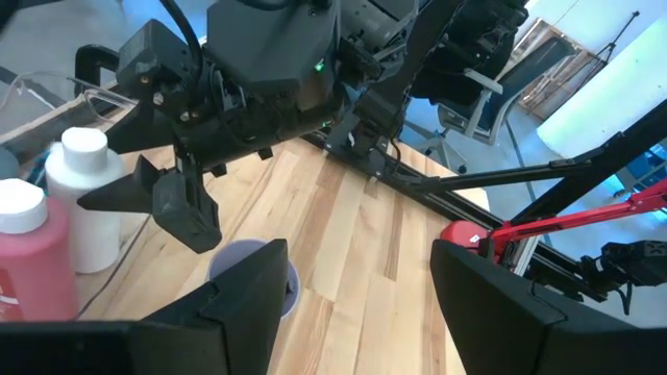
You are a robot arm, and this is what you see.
To pass between the white bottle located at (84, 166) and the purple cup without going around either, which side of the purple cup should the fingers skim past, left or right?
Answer:
Left
Suppose someone rolled the white bottle located at (84, 166) directly at the purple cup. Would it head toward the left or right of the photo?
Answer:
Right
When handing tools across in bottom-to-top image order, which of the purple cup or the white bottle located at (84, 166) passes over last?
Answer:
The white bottle
Turn the image upside down: which of the purple cup or the white bottle located at (84, 166) would now appear higher?
Answer:
The purple cup
